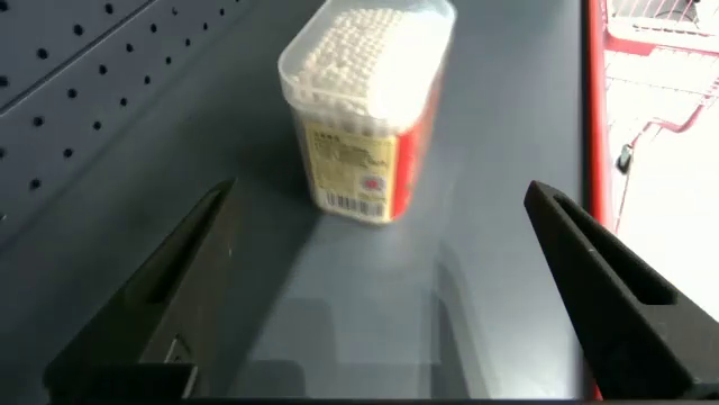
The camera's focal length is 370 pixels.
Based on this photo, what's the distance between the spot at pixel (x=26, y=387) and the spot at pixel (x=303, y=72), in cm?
19.3 cm
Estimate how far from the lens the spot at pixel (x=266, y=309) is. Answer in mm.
182 mm
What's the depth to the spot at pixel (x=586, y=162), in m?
0.227 m
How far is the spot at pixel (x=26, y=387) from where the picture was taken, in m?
0.173 m
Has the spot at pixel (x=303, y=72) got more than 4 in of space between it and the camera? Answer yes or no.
yes
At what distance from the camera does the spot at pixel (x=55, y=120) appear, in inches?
8.8 in
